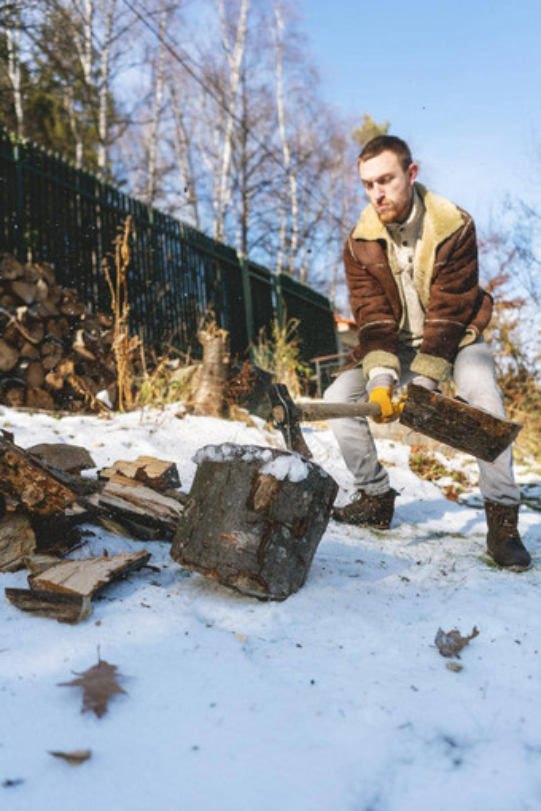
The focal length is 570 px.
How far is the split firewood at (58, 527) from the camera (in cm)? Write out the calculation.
Edge pixels: (30, 518), (87, 518)
True span ≈ 20.4 cm
Span in pixels = 87 - 30 = 57 px
Distance = focal length * true span / span in pixels = 570 * 20.4 / 57 = 204.0 cm
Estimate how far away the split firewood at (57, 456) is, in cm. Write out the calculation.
Edge pixels: (27, 449), (95, 464)
True span ≈ 35.3 cm
Span in pixels = sqrt((95 - 27)^2 + (464 - 449)^2) = 70 px
Distance = focal length * true span / span in pixels = 570 * 35.3 / 70 = 287.4 cm
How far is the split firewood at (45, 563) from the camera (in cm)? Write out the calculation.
Edge pixels: (28, 572), (61, 559)
True span ≈ 11.1 cm
Span in pixels = sqrt((61 - 28)^2 + (572 - 559)^2) = 35 px
Distance = focal length * true span / span in pixels = 570 * 11.1 / 35 = 180.8 cm
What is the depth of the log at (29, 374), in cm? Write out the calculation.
Edge pixels: (32, 361), (32, 388)
True span ≈ 23.2 cm
Span in pixels = 388 - 361 = 27 px
Distance = focal length * true span / span in pixels = 570 * 23.2 / 27 = 489.8 cm
